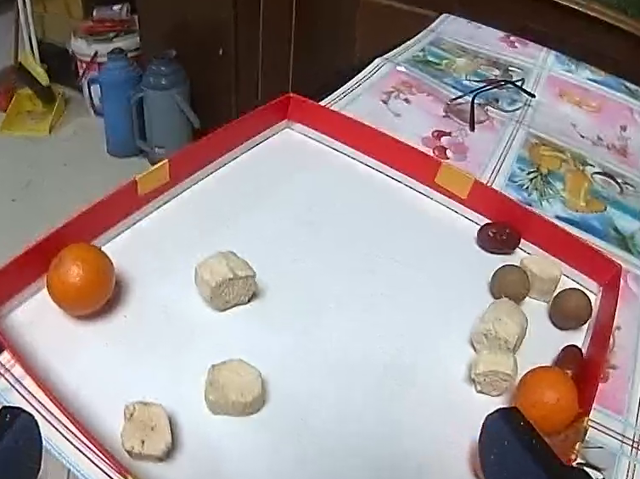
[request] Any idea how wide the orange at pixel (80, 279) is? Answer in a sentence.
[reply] Side to side, the width of the orange at pixel (80, 279) is about 33mm.
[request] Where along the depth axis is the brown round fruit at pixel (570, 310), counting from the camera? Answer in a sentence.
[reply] The camera is separated from the brown round fruit at pixel (570, 310) by 256mm.
